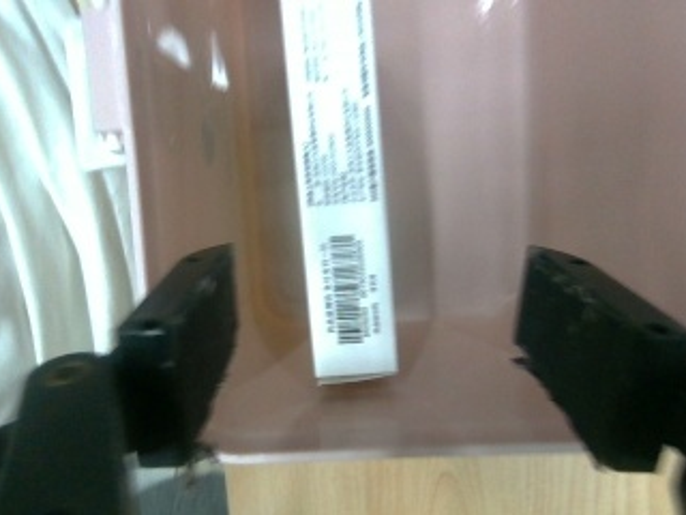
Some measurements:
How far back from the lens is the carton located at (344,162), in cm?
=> Depth: 15.5 centimetres.
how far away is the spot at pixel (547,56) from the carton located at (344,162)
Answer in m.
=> I get 0.143 metres.
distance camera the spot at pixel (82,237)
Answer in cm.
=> The camera is 26.6 centimetres from the spot at pixel (82,237).
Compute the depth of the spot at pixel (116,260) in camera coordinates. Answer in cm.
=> Close to 27.7 centimetres.
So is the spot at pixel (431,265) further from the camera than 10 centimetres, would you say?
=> yep
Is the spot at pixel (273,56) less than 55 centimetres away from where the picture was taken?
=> yep
